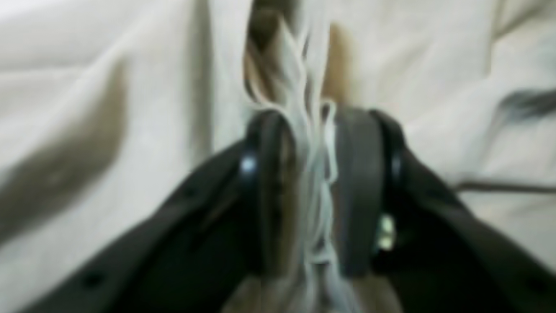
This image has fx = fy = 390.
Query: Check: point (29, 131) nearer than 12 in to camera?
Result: yes
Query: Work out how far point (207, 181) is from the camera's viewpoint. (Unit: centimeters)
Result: That's 9.2 cm.
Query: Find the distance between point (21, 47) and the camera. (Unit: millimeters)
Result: 130 mm from the camera.
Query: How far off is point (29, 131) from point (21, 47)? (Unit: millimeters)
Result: ~27 mm
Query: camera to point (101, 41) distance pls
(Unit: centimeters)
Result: I'd estimate 13.1 cm.
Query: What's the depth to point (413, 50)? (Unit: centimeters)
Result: About 15.6 cm.
